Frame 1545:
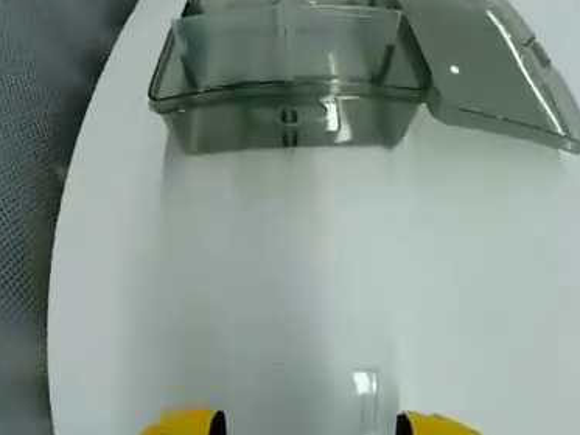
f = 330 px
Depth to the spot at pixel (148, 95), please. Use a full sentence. The distance from the camera to the spot at pixel (148, 95) is 117mm.
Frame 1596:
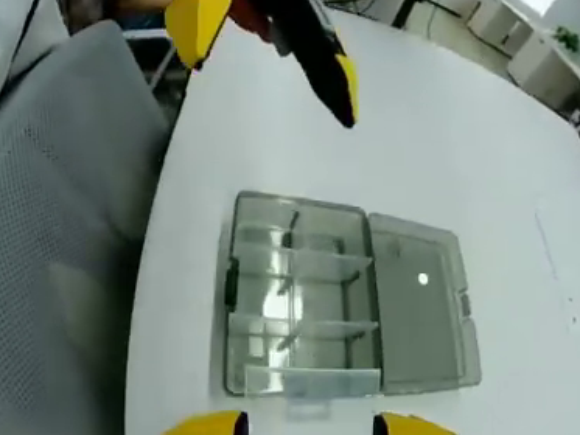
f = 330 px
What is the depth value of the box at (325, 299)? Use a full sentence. Seen from the camera, the box at (325, 299) lies at a depth of 286mm.
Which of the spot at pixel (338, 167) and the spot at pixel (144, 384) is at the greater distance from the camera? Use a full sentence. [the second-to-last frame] When the spot at pixel (338, 167) and the spot at pixel (144, 384) are compared by camera distance, the farther is the spot at pixel (338, 167).
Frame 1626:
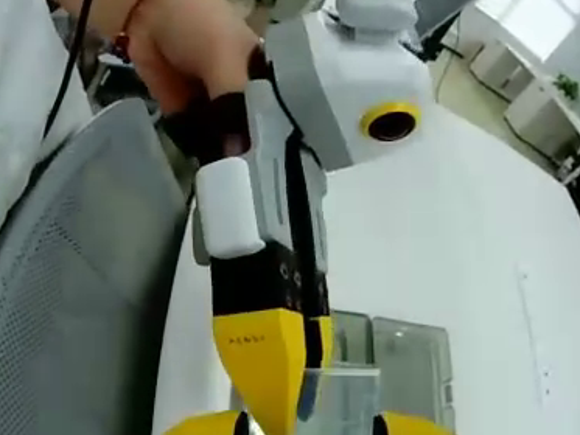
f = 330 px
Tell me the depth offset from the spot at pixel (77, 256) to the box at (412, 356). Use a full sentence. The box at (412, 356) sits deeper in the scene than the spot at pixel (77, 256), by 100mm.
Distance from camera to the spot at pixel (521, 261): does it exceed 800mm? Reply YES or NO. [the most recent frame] NO
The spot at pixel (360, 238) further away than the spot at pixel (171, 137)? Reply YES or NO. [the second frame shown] NO
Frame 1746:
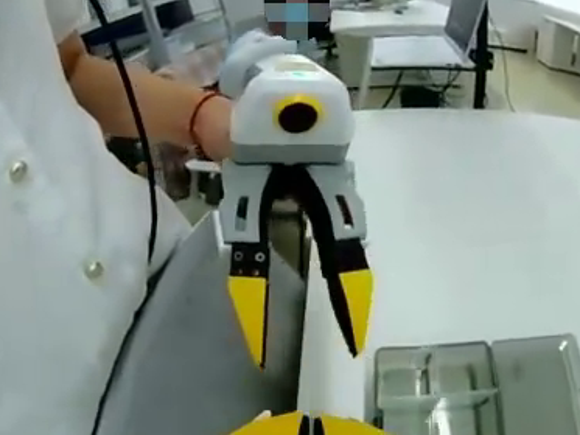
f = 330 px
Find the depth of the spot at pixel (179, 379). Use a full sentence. In this image, the depth of the spot at pixel (179, 379) is roughly 248mm.
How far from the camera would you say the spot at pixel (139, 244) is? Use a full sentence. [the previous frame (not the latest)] Looking through the camera, the spot at pixel (139, 244) is about 296mm away.
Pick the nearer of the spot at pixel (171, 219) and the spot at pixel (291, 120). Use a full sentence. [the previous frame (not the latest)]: Of the spot at pixel (291, 120) and the spot at pixel (171, 219), the one nearer the lens is the spot at pixel (291, 120).
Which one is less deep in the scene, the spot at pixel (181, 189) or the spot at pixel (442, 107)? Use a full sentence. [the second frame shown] Weighing the spot at pixel (181, 189) against the spot at pixel (442, 107) for camera distance, the nearer is the spot at pixel (181, 189).
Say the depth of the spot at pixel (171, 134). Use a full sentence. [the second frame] The distance from the camera to the spot at pixel (171, 134) is 358mm.
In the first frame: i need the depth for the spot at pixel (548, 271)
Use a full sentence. From the lens, the spot at pixel (548, 271) is about 132mm away.
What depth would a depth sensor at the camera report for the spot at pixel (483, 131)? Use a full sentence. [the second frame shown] Seen from the camera, the spot at pixel (483, 131) lies at a depth of 533mm.
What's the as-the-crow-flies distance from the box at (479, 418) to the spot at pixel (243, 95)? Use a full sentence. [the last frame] Taking depth into account, the box at (479, 418) and the spot at pixel (243, 95) are 339mm apart.
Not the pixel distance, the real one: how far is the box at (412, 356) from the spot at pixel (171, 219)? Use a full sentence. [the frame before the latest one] The distance from the box at (412, 356) to the spot at pixel (171, 219) is 304mm.
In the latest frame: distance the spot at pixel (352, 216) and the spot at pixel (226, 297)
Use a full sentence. Going straight from the spot at pixel (352, 216) to the spot at pixel (226, 297) covers 175mm.
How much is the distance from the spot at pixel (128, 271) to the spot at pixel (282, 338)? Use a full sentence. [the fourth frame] The estimated distance from the spot at pixel (282, 338) to the spot at pixel (128, 271) is 208mm.
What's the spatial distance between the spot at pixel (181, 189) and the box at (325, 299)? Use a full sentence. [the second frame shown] The straight-line distance between the spot at pixel (181, 189) and the box at (325, 299) is 176mm.
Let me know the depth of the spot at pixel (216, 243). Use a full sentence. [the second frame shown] The picture puts the spot at pixel (216, 243) at a depth of 293mm.
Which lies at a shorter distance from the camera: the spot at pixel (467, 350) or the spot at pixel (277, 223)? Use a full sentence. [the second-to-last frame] Of the spot at pixel (467, 350) and the spot at pixel (277, 223), the lower depth value goes to the spot at pixel (277, 223).
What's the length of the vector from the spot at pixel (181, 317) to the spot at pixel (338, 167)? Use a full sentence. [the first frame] The segment joining the spot at pixel (181, 317) and the spot at pixel (338, 167) has a length of 100mm.
